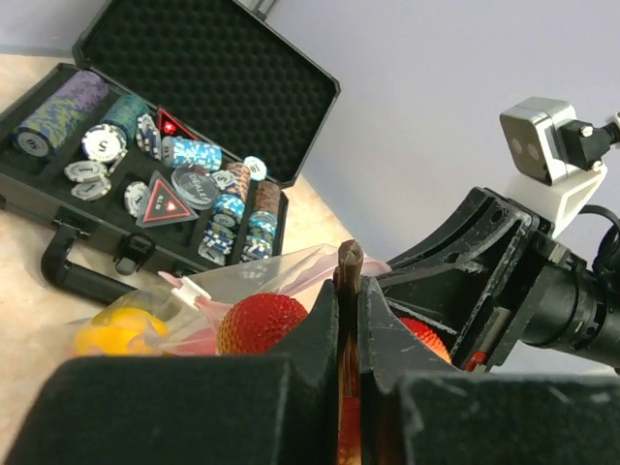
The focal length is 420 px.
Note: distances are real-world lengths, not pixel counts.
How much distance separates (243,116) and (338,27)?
0.28 meters

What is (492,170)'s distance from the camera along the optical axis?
711mm

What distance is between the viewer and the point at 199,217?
1.717 ft

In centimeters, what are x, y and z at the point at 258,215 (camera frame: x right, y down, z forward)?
(-6.9, -2.3, 57.8)

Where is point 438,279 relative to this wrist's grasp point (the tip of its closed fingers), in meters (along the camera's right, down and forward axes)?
(0.056, 0.007, 0.078)

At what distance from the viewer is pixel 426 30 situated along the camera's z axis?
2.285 feet

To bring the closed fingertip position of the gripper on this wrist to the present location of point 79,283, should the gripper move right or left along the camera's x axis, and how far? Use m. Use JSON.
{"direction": "left", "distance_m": 0.236}

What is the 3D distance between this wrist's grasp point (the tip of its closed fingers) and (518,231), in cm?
11.1

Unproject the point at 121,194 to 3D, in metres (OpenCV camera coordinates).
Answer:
(-0.207, -0.042, 0.484)

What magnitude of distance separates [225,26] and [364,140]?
1.060 feet

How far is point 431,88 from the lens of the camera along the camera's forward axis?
0.72m

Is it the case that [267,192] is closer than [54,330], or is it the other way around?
[54,330]

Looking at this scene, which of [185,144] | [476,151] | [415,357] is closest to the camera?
[415,357]

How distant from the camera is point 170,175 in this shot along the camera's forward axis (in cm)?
52.8

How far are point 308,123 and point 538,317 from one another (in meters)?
0.53

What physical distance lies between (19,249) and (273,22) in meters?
0.62

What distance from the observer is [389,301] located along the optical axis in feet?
0.77

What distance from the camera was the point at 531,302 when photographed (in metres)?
0.21

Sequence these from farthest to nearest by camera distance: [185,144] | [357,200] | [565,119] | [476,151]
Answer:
[357,200]
[476,151]
[185,144]
[565,119]

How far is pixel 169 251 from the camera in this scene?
46.6 centimetres

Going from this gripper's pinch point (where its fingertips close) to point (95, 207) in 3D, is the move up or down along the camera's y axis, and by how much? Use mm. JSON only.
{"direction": "up", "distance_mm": 44}

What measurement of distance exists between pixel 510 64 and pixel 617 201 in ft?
0.93

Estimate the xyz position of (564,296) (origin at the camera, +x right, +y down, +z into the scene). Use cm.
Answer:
(14.6, 3.7, 22.5)

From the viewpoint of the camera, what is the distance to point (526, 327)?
0.747 feet

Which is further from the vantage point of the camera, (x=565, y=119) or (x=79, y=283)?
(x=79, y=283)

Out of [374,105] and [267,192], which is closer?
[267,192]

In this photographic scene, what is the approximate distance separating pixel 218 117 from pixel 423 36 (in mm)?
376
